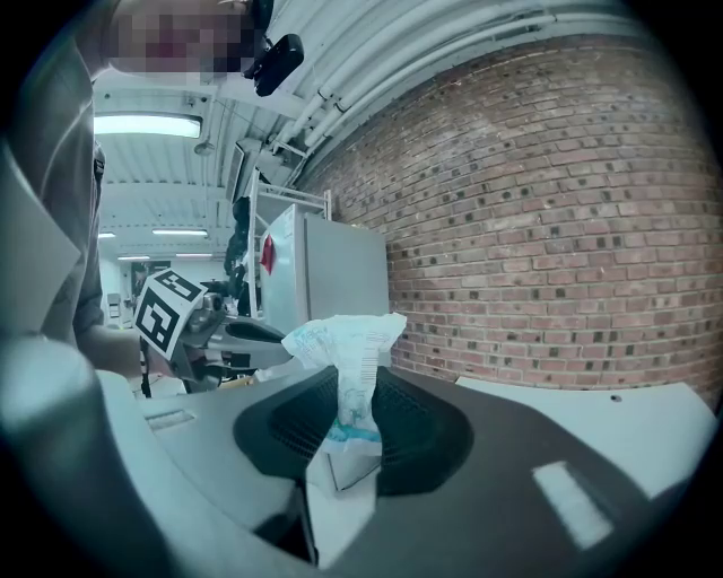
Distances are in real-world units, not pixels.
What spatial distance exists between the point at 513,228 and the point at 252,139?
7.598 ft

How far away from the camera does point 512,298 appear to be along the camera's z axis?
563 millimetres

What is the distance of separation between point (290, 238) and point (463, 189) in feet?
2.593

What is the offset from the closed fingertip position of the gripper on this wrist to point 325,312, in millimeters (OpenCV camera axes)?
(-127, 56, 539)

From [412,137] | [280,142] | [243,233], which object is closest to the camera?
[412,137]

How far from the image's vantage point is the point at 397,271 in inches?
38.30

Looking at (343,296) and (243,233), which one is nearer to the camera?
(343,296)

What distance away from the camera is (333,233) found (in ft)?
2.249

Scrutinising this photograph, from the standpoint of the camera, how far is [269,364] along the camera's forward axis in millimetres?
192

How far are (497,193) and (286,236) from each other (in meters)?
0.888

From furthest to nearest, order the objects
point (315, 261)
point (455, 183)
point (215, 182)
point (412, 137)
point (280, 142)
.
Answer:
point (215, 182) → point (280, 142) → point (412, 137) → point (455, 183) → point (315, 261)

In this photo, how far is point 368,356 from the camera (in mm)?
100

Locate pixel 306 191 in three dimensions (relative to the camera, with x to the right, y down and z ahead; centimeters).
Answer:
(-60.6, -104.4, 174.1)

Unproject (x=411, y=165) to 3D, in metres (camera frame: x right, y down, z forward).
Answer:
(0.296, -0.686, 0.850)

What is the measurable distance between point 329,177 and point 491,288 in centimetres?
154.4

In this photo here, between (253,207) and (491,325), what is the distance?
56.10 inches

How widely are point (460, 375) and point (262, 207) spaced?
1591mm

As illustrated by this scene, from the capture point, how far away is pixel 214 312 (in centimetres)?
18.8

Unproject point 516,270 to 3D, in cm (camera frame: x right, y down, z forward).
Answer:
(63.0, -5.4, 54.6)

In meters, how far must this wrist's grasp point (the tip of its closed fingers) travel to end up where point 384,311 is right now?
0.829

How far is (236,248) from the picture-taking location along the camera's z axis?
1.410m

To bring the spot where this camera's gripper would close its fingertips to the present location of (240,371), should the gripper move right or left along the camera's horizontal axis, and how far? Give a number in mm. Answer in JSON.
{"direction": "left", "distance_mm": 149}

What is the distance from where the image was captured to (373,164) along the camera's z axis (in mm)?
1049

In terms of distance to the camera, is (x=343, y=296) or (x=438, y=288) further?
(x=438, y=288)

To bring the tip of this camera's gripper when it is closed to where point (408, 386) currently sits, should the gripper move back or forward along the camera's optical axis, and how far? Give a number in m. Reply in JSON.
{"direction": "back", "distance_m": 0.027}

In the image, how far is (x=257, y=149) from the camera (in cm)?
133.9
